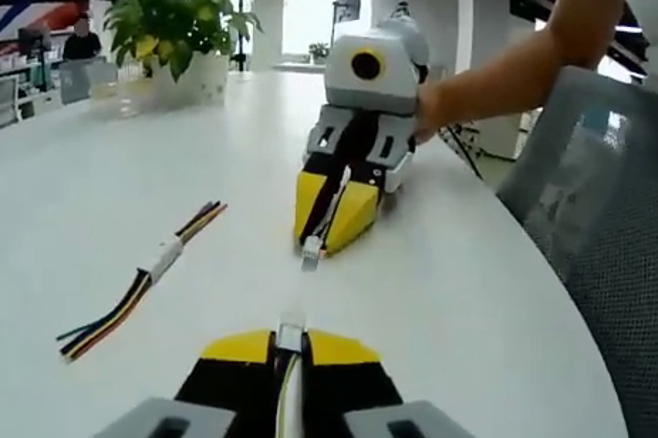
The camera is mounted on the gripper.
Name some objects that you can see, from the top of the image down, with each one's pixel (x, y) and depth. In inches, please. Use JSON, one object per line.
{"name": "green potted plant", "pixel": [319, 51], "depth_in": 147.4}
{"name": "multicolored wire bundle", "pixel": [83, 339], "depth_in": 4.2}

